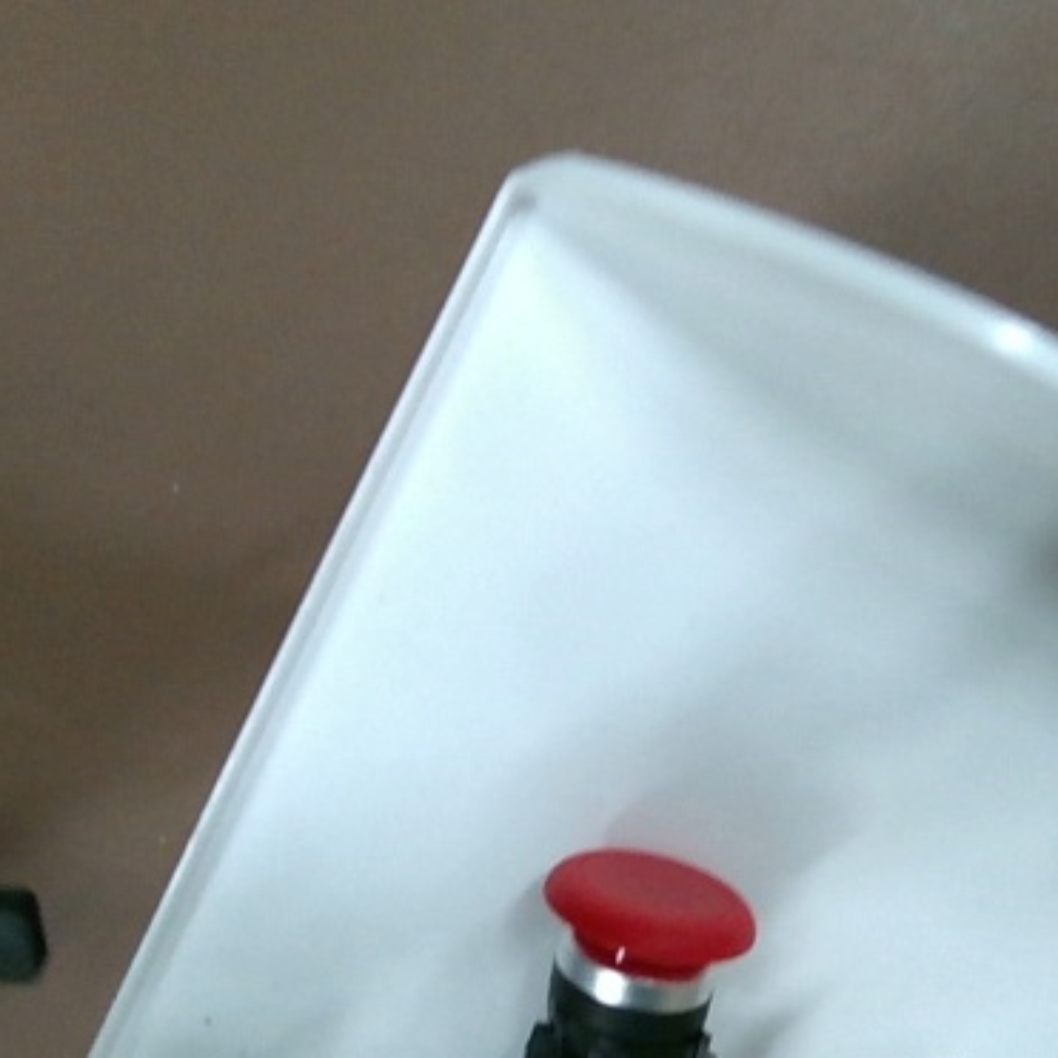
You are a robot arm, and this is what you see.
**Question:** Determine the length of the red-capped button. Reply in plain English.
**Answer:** Lengthwise, the red-capped button comes in at around 39 millimeters.

